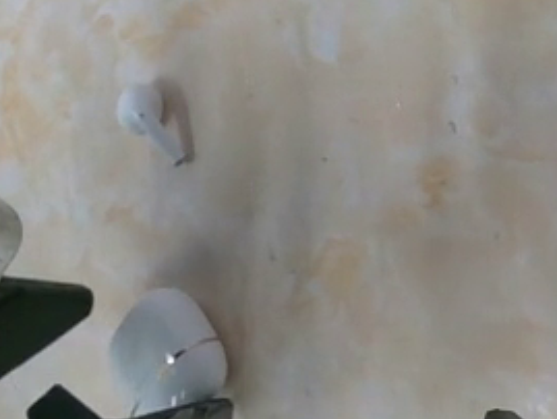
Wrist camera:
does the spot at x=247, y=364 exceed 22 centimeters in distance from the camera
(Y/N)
Y
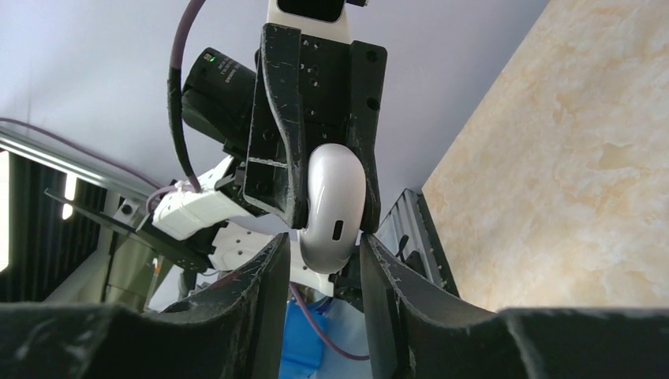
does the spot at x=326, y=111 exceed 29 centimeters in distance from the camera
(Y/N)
N
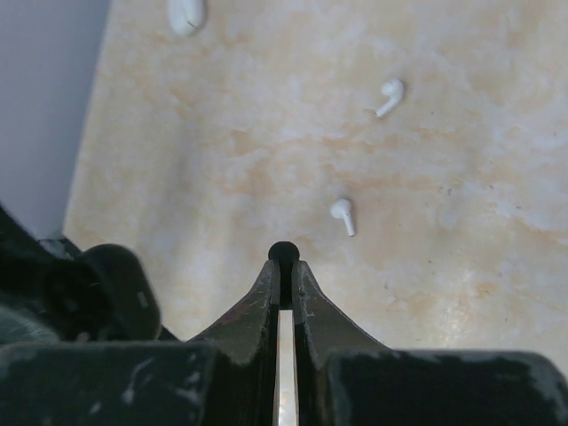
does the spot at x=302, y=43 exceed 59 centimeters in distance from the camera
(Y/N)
N
